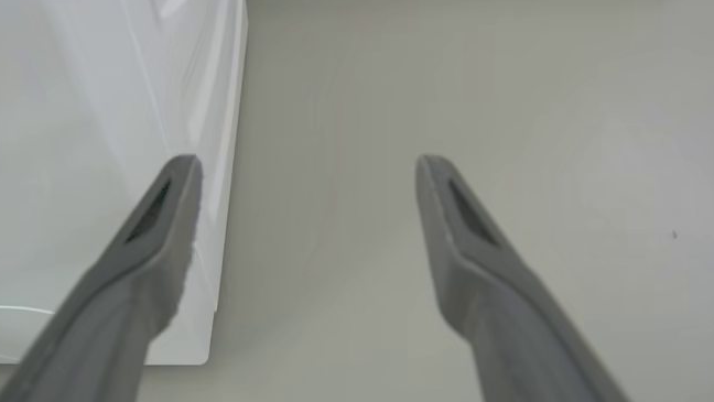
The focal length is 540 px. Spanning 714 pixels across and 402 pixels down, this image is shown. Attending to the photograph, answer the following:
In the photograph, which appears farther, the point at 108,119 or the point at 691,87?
the point at 691,87

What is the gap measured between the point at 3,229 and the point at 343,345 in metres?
0.295

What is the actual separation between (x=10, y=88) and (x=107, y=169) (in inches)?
2.16

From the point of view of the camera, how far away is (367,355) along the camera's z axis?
0.479m

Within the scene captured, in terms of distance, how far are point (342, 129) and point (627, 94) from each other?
0.347 metres

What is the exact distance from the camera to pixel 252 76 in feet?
2.247

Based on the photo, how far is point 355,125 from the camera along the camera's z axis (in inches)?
25.12

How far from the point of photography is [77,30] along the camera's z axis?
181 mm

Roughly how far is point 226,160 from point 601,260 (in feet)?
1.214

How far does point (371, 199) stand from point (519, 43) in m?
0.328

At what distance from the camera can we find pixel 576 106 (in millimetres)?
665

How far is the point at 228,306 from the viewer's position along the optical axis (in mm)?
497

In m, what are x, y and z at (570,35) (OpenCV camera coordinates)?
(0.284, -0.222, 0.742)

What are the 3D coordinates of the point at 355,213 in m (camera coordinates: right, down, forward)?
(-0.003, 0.011, 0.565)

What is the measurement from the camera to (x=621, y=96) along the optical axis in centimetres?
67.6

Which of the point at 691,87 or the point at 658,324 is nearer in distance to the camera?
the point at 658,324

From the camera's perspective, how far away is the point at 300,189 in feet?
1.902

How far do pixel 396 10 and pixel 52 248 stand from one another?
2.007 ft

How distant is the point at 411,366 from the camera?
0.475 metres

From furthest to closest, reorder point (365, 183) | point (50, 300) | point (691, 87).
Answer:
point (691, 87) > point (365, 183) > point (50, 300)

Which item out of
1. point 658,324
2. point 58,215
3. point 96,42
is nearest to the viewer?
point 96,42

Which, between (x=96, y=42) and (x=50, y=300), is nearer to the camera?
(x=96, y=42)

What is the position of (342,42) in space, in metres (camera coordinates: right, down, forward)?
(-0.021, -0.216, 0.725)
